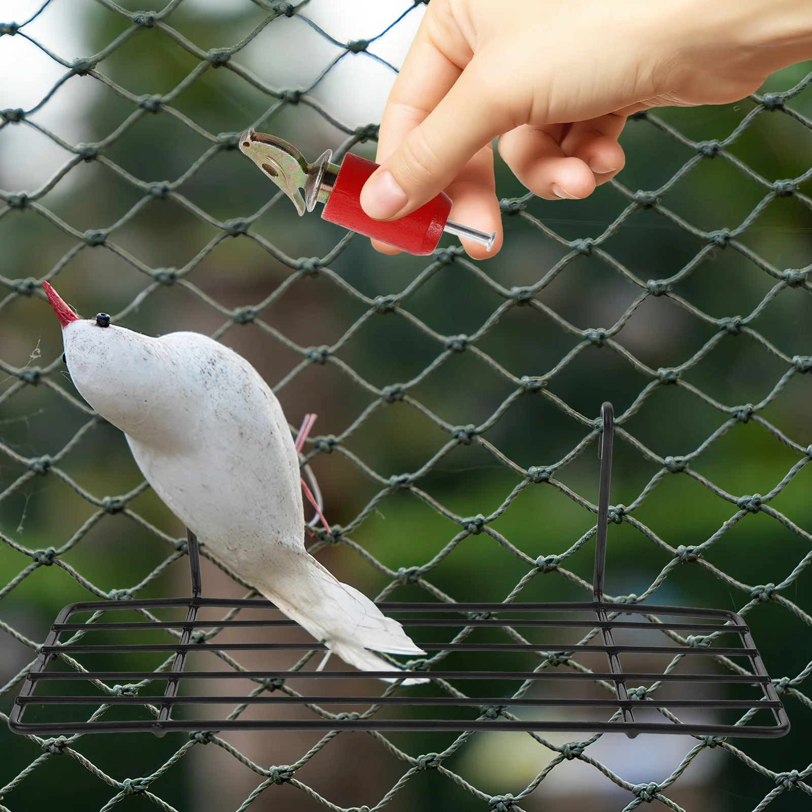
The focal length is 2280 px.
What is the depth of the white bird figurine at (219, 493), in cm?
93.7
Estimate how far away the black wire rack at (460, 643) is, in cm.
105.6
